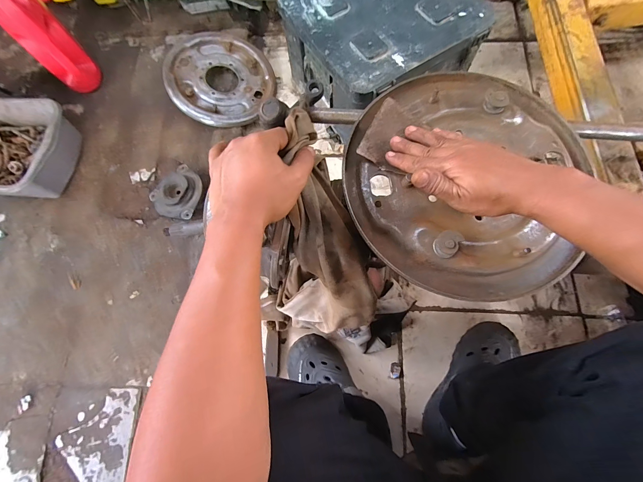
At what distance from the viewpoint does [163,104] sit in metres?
0.82

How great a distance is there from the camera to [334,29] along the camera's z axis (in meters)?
0.62

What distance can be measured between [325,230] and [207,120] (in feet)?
1.98

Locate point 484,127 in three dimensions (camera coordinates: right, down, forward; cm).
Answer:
(20.9, -14.5, 36.3)

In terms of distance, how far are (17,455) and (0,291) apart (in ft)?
1.20

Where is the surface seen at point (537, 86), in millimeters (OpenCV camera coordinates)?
(606, -433, 799)

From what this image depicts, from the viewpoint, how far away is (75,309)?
0.68 meters

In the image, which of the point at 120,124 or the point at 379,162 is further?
the point at 120,124

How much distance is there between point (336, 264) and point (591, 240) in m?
0.26

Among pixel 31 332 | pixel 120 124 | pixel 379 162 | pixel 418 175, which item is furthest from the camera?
pixel 120 124

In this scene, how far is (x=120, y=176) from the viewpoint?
767 mm

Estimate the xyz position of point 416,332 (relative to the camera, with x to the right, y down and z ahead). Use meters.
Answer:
(0.216, 0.207, 0.643)

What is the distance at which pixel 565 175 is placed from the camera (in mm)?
262

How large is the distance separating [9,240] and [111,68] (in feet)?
1.81

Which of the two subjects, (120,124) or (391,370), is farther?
(120,124)

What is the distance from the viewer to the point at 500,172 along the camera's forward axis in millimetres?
279

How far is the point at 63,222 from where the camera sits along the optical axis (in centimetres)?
73.2

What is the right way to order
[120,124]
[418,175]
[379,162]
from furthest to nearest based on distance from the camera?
1. [120,124]
2. [379,162]
3. [418,175]

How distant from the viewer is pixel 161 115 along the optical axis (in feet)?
2.67

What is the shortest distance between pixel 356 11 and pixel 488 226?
58.9cm

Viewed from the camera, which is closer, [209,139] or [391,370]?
[391,370]

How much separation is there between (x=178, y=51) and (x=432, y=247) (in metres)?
0.85

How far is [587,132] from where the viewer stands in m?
0.38
